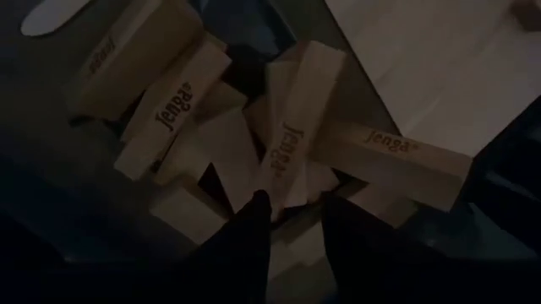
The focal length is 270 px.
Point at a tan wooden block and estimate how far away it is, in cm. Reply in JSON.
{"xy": [209, 62], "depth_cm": 12.1}
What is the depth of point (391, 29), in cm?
17.5
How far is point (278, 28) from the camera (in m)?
0.164
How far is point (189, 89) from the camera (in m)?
0.125
